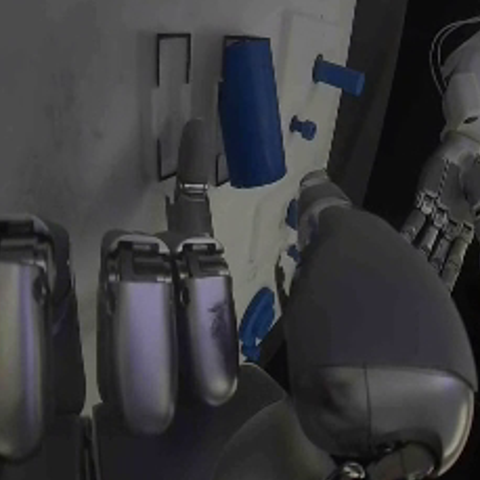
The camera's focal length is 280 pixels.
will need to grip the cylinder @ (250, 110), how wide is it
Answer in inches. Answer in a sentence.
From the image, the width of the cylinder @ (250, 110) is estimated at 1.2 inches.
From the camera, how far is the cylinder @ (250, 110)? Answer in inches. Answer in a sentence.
The distance from the camera to the cylinder @ (250, 110) is 5.5 inches.
